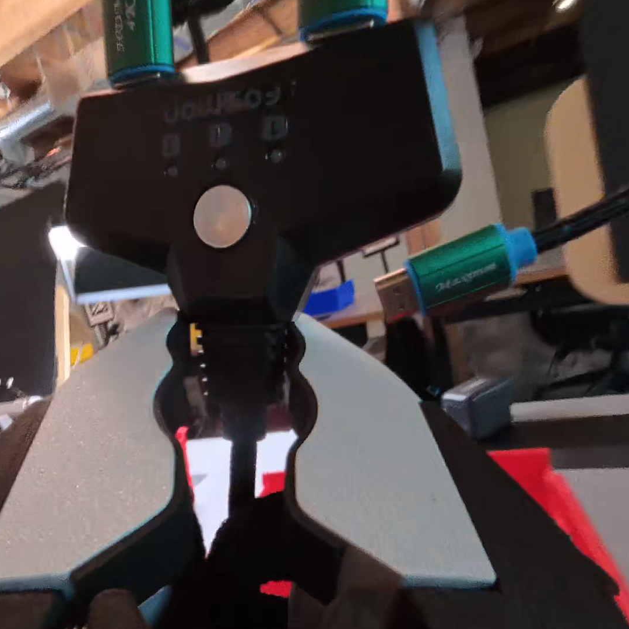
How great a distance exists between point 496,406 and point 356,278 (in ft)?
10.92

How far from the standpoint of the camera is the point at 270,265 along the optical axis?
0.10 m

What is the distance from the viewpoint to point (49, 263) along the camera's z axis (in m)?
0.85

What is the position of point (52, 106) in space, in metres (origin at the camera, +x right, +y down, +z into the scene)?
(-2.126, -1.636, 3.594)

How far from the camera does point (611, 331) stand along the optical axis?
166.4 cm

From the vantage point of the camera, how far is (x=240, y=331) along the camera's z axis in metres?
0.11

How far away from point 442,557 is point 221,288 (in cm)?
6.8

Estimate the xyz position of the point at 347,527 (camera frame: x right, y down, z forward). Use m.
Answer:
(0.004, 0.032, 0.068)

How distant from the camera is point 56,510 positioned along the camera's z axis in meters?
0.06

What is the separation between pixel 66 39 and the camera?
11.471 feet

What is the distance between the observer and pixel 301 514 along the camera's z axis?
0.227 feet

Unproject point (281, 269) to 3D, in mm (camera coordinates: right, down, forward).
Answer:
(-9, -9, 106)

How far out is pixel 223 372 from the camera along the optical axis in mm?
117

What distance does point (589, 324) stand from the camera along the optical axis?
175.8 cm

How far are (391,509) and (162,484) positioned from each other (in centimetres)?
3.6
